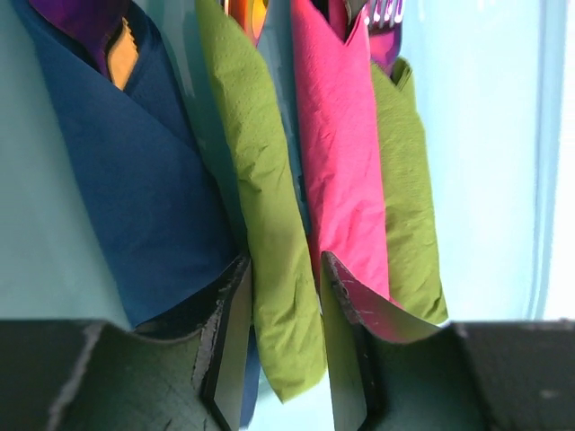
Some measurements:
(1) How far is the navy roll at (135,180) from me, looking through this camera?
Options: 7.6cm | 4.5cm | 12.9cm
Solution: 12.9cm
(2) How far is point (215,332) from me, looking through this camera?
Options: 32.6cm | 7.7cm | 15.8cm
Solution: 7.7cm
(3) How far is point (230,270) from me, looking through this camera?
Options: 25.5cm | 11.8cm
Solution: 11.8cm
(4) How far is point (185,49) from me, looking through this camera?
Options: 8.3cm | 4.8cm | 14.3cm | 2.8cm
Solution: 14.3cm
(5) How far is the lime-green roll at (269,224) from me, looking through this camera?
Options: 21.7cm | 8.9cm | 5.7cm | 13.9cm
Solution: 13.9cm
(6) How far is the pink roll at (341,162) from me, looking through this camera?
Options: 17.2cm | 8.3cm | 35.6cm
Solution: 17.2cm
